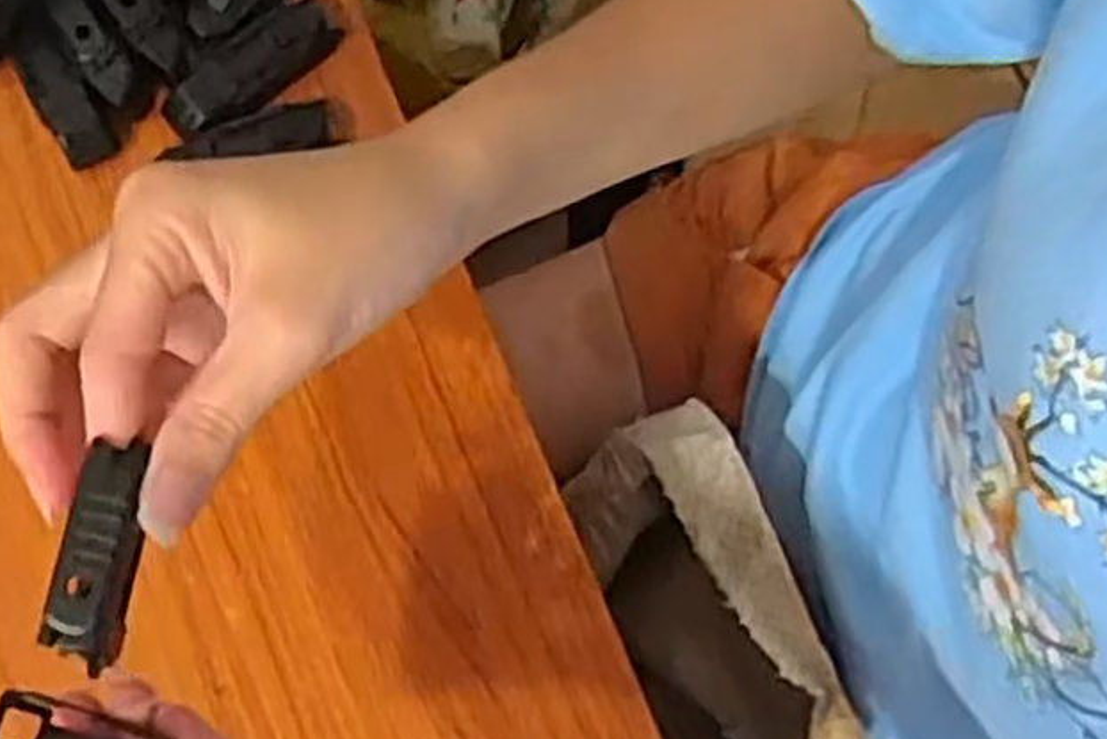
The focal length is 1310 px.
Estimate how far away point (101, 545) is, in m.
0.275
